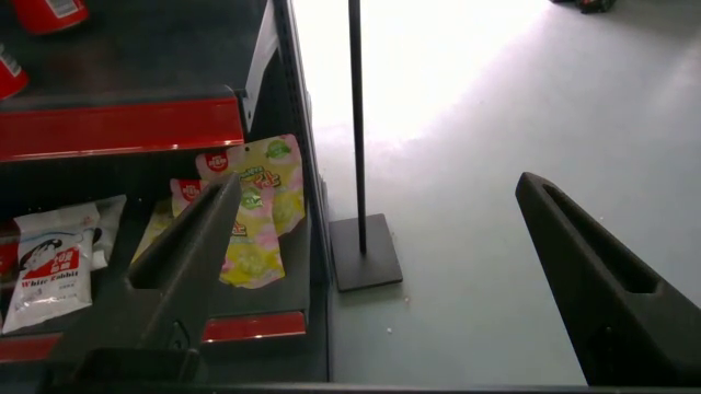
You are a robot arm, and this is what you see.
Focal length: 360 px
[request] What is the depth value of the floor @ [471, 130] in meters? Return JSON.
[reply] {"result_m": 1.72}
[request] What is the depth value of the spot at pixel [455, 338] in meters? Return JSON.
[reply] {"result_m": 1.11}
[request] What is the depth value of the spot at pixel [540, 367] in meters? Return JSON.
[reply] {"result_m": 1.06}
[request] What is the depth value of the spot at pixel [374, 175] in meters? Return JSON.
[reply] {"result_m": 1.52}
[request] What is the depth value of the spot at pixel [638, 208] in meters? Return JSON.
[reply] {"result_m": 1.47}
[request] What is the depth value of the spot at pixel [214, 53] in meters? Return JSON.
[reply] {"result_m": 0.36}
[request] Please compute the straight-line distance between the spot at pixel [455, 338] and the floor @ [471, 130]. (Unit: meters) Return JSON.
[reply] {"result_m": 1.00}
